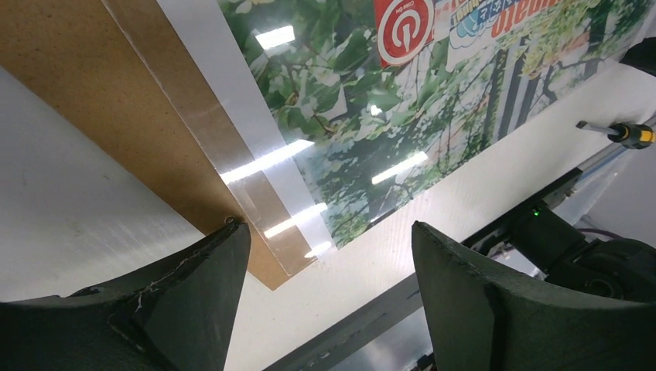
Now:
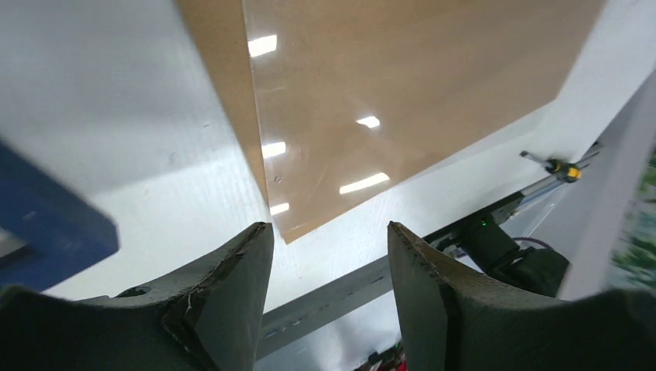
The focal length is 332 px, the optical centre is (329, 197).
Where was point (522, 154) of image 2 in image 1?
[579, 125]
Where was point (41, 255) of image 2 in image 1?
out of view
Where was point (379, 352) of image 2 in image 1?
[427, 354]
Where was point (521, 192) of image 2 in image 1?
[578, 168]
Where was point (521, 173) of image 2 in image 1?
[579, 147]
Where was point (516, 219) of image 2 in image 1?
[573, 198]
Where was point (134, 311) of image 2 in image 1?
on the gripper
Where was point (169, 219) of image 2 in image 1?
hidden
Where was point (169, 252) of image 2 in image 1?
hidden
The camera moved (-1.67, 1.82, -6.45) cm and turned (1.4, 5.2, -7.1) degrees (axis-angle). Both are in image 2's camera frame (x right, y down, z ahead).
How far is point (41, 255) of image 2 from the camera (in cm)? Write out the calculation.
Match in image 1: out of view, so can't triangulate
Estimated depth ≈ 15.1 cm
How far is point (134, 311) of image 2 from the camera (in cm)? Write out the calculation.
Match in image 1: it moves with the camera, so can't triangulate
Estimated depth ≈ 4.8 cm
